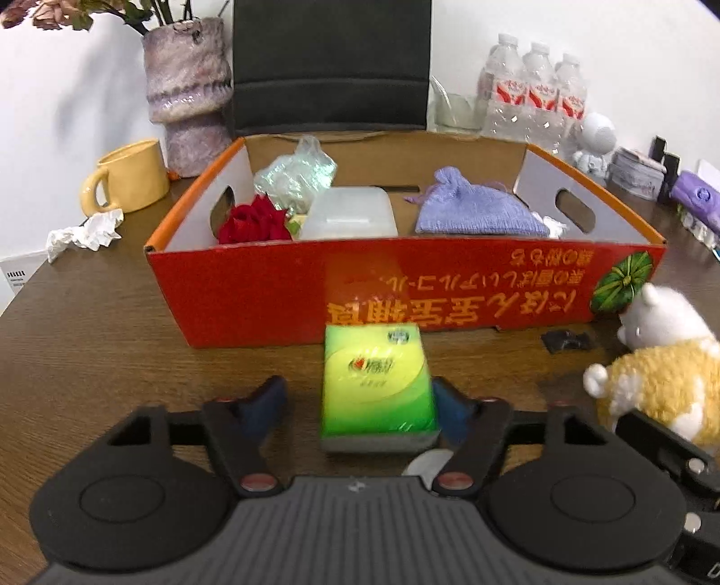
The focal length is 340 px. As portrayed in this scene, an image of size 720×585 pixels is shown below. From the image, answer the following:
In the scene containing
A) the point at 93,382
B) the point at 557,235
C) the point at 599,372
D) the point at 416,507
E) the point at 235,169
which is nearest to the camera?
the point at 416,507

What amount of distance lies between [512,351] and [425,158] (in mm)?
243

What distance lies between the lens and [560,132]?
1.479 ft

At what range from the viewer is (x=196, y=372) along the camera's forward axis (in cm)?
17.6

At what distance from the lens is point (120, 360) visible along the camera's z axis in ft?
0.59

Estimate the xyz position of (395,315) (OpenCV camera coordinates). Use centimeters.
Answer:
(2.0, 0.7, 17.9)

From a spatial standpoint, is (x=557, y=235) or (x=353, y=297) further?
(x=557, y=235)

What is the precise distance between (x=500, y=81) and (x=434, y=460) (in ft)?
1.72

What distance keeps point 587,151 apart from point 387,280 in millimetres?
579

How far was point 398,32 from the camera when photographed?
317 millimetres

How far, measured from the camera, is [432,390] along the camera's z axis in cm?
14.4

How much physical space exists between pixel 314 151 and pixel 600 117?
1.750 ft

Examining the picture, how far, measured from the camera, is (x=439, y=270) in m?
0.16

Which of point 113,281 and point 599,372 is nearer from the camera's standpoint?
point 599,372

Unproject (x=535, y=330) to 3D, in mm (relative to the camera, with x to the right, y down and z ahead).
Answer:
(117, 19, 201)

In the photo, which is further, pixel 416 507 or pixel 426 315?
pixel 426 315

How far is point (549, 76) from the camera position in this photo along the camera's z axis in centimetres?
39.4

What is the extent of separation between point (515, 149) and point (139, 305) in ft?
1.36

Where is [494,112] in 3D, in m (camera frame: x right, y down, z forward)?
(0.215, -0.299, 0.440)

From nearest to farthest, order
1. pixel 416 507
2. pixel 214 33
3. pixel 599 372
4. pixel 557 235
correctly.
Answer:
pixel 416 507 → pixel 599 372 → pixel 557 235 → pixel 214 33

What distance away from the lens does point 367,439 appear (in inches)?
5.24

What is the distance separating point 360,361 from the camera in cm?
15.9

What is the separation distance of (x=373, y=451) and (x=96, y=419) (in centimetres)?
16.1
